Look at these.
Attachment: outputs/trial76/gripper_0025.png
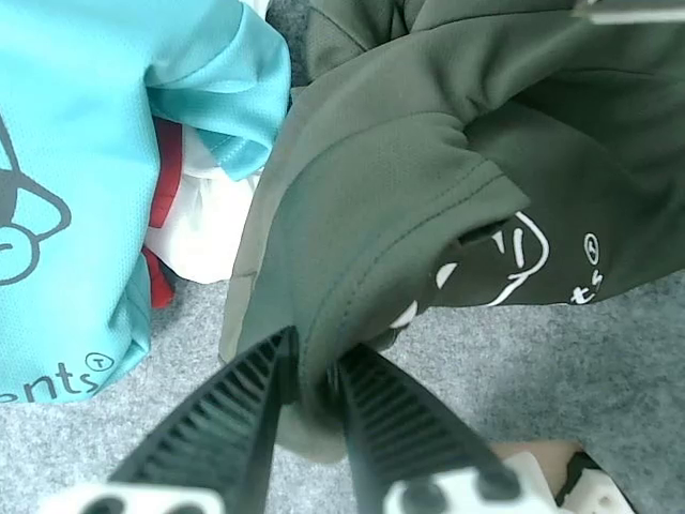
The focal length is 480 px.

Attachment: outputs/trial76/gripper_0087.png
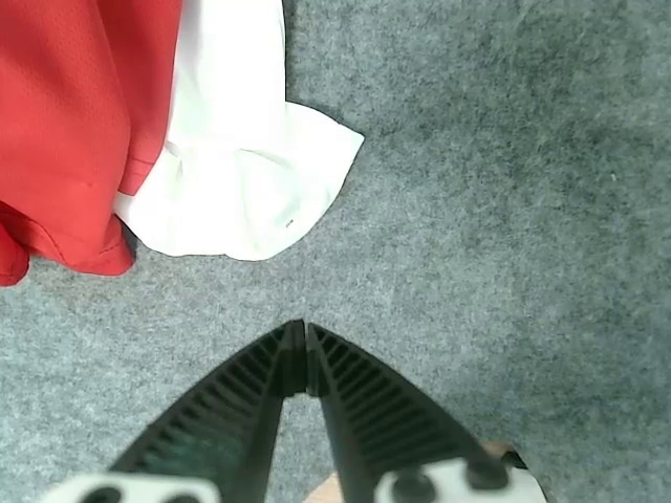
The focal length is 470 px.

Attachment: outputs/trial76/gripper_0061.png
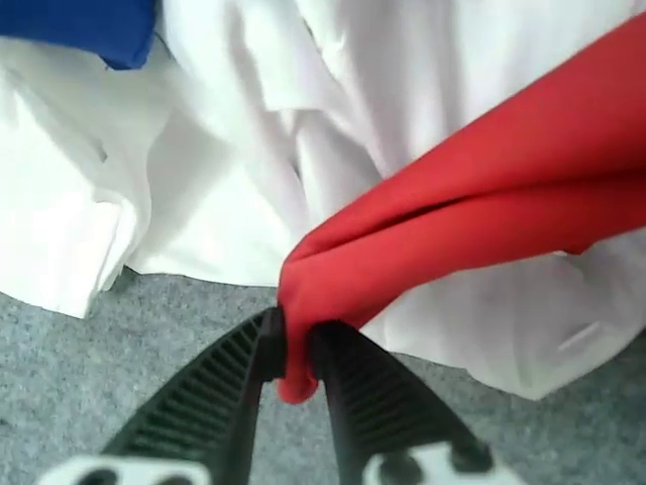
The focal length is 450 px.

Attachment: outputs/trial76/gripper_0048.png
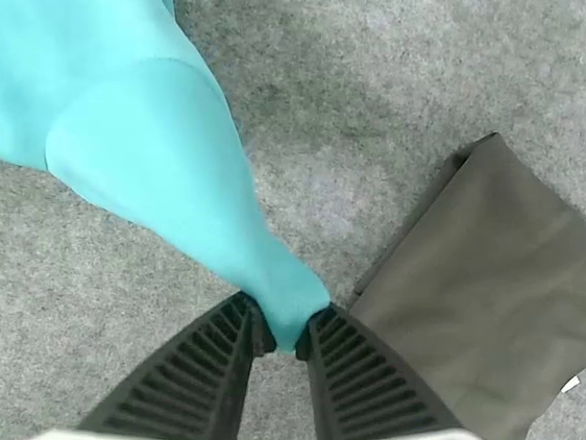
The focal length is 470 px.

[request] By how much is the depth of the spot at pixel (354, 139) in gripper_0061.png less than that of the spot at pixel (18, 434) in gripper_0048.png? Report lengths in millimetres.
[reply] 154 mm
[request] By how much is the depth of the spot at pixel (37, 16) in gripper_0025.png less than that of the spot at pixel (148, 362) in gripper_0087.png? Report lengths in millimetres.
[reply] 114 mm
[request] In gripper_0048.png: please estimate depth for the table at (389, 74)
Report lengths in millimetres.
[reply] 276 mm
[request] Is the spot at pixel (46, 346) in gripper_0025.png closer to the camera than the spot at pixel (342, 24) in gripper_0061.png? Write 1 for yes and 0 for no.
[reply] 0
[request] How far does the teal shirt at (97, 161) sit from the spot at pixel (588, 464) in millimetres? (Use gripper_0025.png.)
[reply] 246 mm
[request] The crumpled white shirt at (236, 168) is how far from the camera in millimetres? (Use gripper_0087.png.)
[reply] 200 mm
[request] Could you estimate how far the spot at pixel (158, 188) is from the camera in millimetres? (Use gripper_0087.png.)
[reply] 195 mm
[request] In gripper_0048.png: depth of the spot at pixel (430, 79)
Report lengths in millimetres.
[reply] 280 mm
